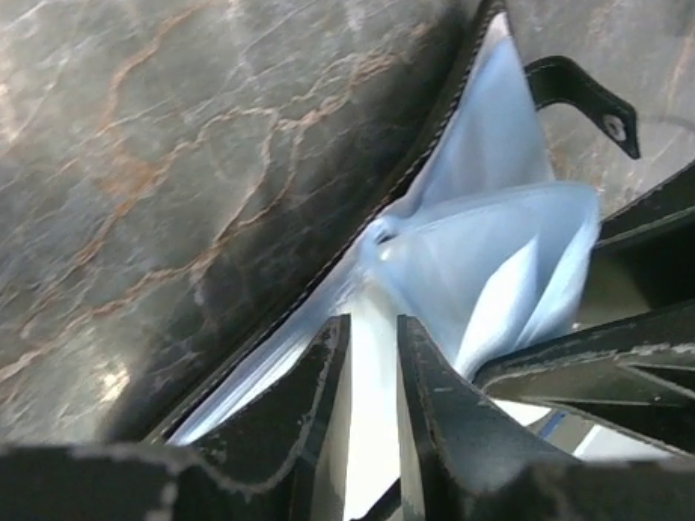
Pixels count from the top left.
<question>For this image, determine the depth of point (x=377, y=3). (Unit: mm) A rough figure will do.</question>
<answer>156 mm</answer>
<question>Roughly how far is point (x=469, y=202) from point (x=119, y=279) in the actual scene? (Unit: mm) A rough figure will do.</question>
<answer>78 mm</answer>
<question>Which is the far one, point (x=119, y=279) or point (x=59, y=83)?</question>
<answer>point (x=119, y=279)</answer>
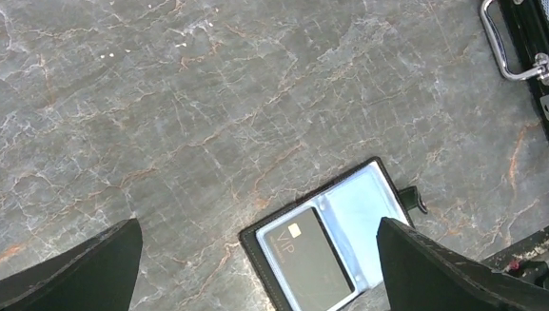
<question>For this image, determine the depth of point (x=272, y=25). (Unit: mm) A rough figure will do.</question>
<answer>391 mm</answer>
<question>Roughly how far is point (x=272, y=25) from point (x=510, y=195) in the actual scene? (Unit: mm) A rough figure will do.</question>
<answer>315 mm</answer>
<question>Which is the far one, point (x=320, y=118) or point (x=510, y=195)?</question>
<answer>point (x=510, y=195)</answer>
